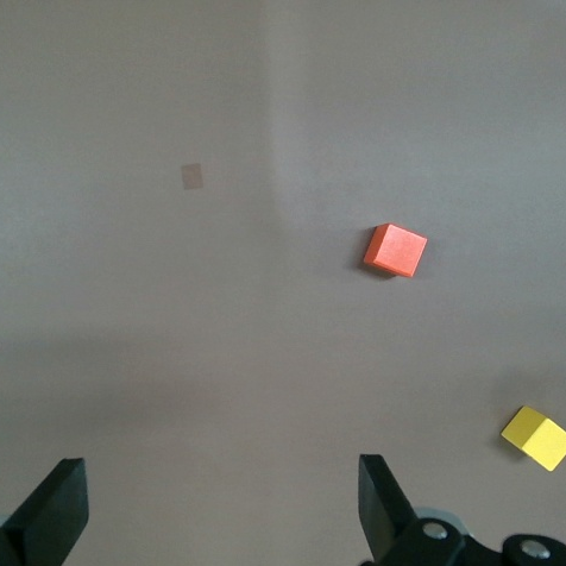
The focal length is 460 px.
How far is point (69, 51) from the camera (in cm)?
54.0
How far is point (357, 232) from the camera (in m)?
0.57
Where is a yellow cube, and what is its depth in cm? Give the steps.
Position in the image: (536, 439)
Edge pixels: (526, 454), (551, 419)
Size in pixels = sqrt((551 - 526)^2 + (454 - 419)^2) = 43 px
Actual size ≈ 5.2 cm
Distance from the camera = focal length * actual size / size in pixels = 460 * 5.2 / 43 = 55.6 cm
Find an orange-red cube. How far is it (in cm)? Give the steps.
Position in the image: (394, 250)
Edge pixels: (367, 241), (420, 259)
Size in pixels = sqrt((420 - 367)^2 + (259 - 241)^2) = 56 px
Actual size ≈ 6.7 cm
Distance from the camera = focal length * actual size / size in pixels = 460 * 6.7 / 56 = 55.0 cm
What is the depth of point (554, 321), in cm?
58.7
